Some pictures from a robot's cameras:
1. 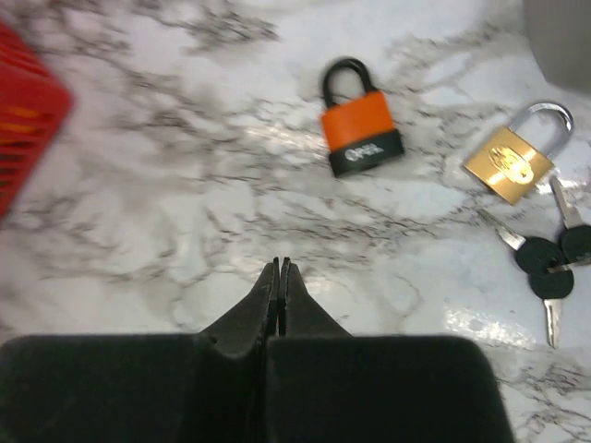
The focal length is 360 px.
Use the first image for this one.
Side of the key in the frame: right.
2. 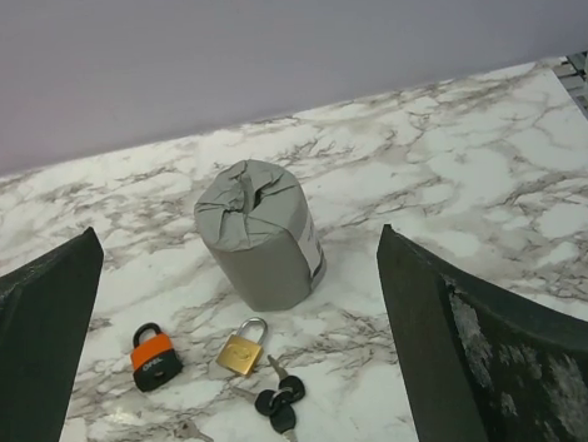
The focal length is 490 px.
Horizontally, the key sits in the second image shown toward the left.
